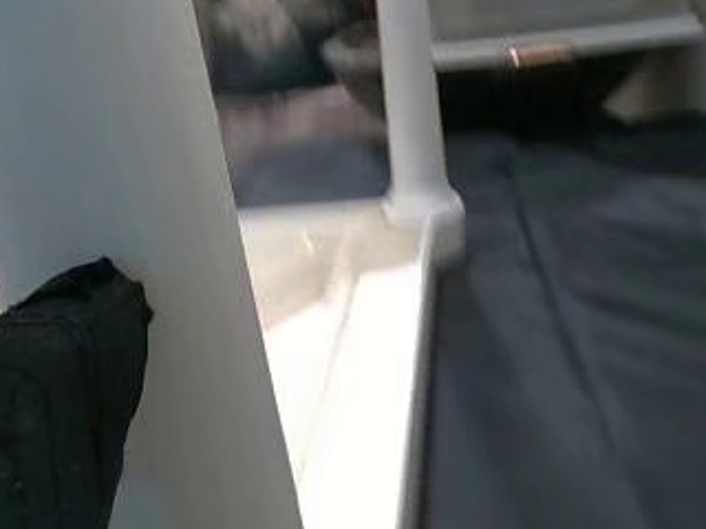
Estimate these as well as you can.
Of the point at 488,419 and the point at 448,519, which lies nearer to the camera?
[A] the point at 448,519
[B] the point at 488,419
[A]
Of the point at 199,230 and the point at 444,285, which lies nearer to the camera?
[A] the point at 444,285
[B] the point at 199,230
[B]
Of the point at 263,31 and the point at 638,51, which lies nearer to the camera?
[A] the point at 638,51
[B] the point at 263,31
[A]
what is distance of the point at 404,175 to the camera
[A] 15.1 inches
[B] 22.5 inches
[B]
